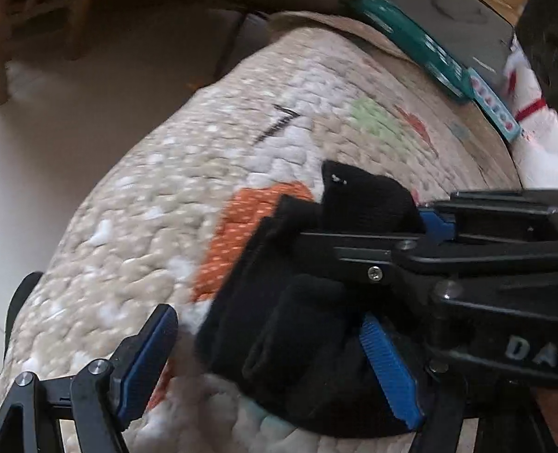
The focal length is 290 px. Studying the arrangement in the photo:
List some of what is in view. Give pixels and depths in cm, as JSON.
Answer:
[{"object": "teal box", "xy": [410, 36], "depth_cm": 42.3}, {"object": "quilted cover", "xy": [188, 180], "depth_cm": 16.8}, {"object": "black pants", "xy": [303, 337], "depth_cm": 10.8}]

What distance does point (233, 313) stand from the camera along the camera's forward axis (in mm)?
111

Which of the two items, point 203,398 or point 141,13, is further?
point 141,13

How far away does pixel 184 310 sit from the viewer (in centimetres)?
12.3

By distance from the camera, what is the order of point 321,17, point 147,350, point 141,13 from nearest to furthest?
1. point 147,350
2. point 321,17
3. point 141,13

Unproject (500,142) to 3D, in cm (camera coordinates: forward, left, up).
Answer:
(54.0, -56.8, 21.7)

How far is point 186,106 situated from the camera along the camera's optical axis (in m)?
0.25

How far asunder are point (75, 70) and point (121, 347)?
757 mm

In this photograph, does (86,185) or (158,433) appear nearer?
(158,433)

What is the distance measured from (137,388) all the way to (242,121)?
0.642 feet

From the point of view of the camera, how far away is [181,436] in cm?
8.9

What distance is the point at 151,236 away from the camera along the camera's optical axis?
140mm

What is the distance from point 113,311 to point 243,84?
0.755 ft

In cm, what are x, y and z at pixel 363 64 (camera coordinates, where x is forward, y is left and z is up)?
(37.7, -13.4, 25.3)

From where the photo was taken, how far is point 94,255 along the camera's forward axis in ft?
0.44

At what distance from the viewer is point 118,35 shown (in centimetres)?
61.1

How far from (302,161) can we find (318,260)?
0.383ft

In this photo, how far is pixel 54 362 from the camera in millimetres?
94
